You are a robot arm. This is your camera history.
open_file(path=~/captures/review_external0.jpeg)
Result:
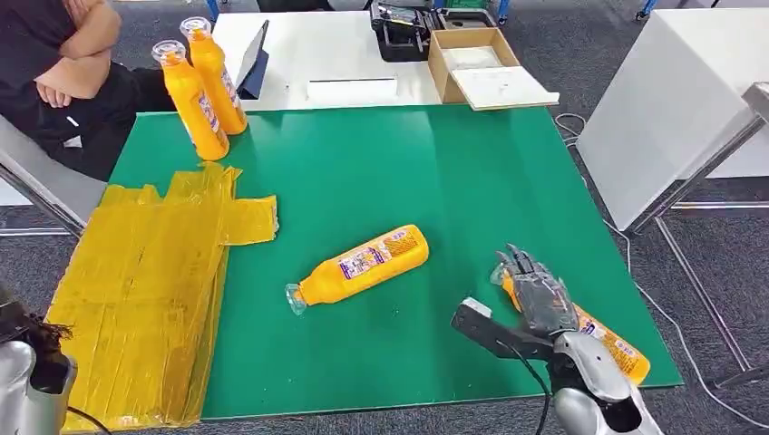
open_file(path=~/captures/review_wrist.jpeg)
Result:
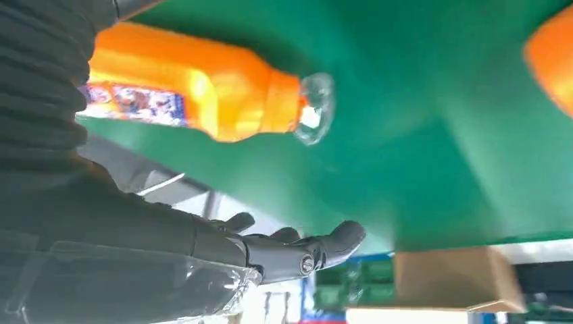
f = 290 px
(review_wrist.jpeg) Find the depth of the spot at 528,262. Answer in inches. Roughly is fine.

28 inches.

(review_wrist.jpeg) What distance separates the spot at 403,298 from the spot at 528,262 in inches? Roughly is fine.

13 inches.

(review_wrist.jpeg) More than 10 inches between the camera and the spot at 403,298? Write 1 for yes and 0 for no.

1

